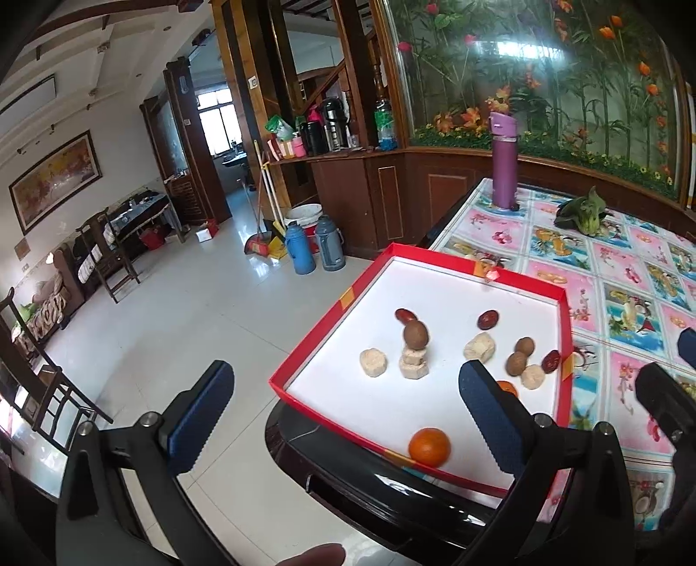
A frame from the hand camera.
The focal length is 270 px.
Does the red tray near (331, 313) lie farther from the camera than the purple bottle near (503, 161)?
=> no
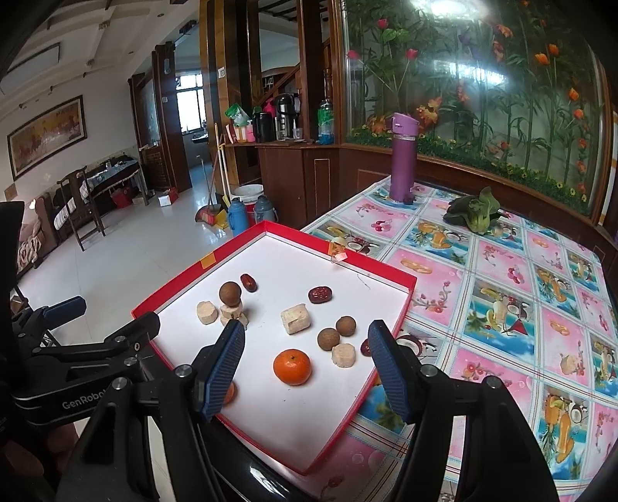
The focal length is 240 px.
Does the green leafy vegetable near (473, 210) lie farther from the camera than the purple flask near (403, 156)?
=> no
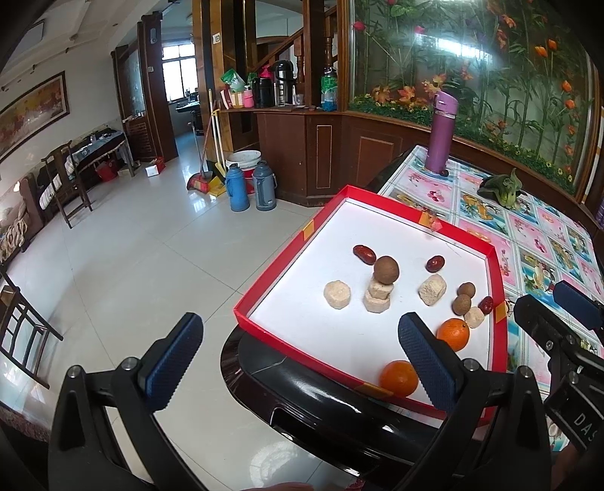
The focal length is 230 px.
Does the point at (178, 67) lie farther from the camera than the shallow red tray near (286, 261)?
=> yes
